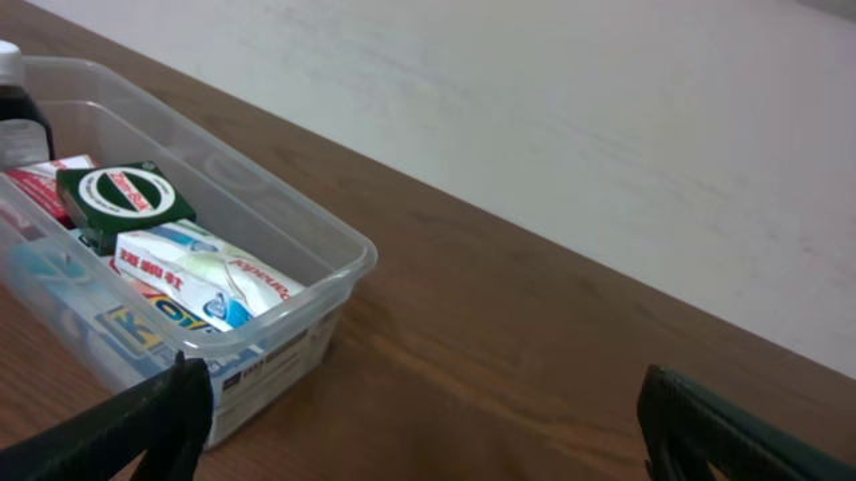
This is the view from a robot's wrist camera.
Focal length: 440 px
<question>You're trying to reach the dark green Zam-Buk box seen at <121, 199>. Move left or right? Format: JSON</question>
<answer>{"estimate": "left"}</answer>
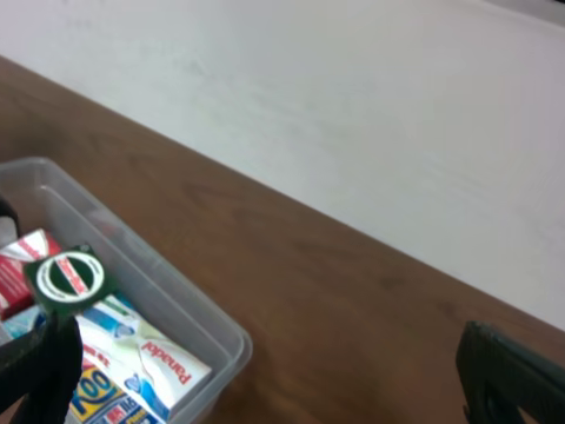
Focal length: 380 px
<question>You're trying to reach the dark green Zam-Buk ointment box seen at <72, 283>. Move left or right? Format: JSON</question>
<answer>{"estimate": "left"}</answer>
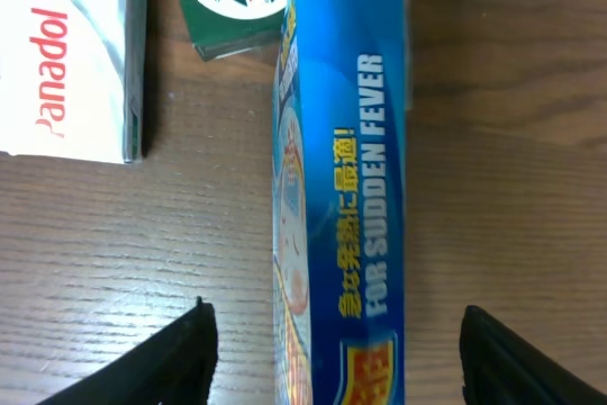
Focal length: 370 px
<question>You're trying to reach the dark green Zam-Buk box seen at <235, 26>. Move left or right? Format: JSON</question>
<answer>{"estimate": "left"}</answer>
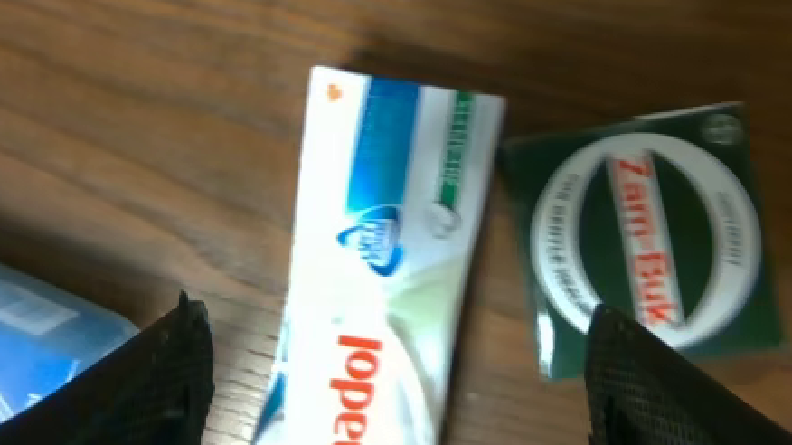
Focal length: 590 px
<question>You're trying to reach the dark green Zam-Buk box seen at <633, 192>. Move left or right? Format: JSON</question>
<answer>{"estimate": "right"}</answer>
